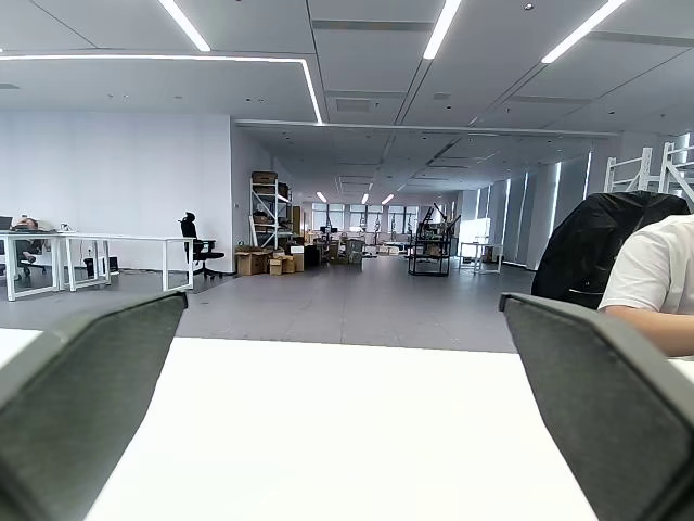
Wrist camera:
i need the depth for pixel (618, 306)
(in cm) about 67.7cm
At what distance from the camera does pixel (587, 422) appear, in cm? about 6.6cm
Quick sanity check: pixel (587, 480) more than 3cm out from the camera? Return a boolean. true
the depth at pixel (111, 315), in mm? about 72mm
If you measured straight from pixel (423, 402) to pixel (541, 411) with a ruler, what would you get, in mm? about 239mm
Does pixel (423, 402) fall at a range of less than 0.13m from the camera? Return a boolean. false
